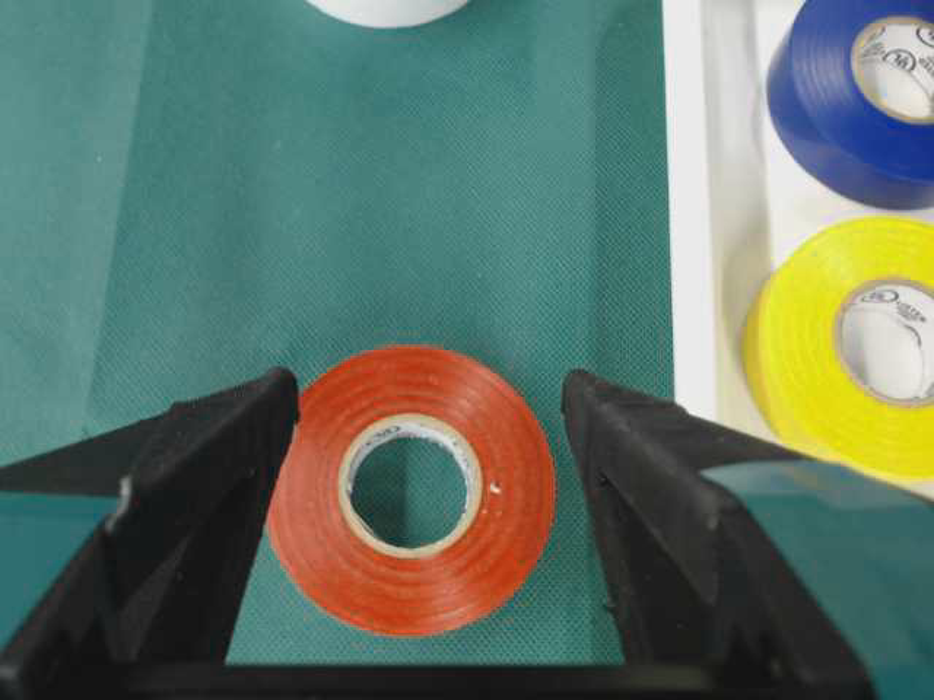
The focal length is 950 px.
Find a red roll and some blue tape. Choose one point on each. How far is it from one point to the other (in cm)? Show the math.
Red roll: at (432, 394), depth: about 24.8 cm
Blue tape: at (873, 156), depth: about 27.1 cm
Gap across the image: about 14.2 cm
Depth gap = 27.1 - 24.8 = 2.3 cm
Total distance = sqrt(gap across the image^2 + depth gap^2) = sqrt(14.2^2 + 2.3^2) = 14.4 cm
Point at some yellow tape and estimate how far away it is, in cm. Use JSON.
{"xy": [819, 409], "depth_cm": 24.7}
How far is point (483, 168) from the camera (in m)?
0.29
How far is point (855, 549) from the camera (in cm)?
8.1
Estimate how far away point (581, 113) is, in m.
0.29
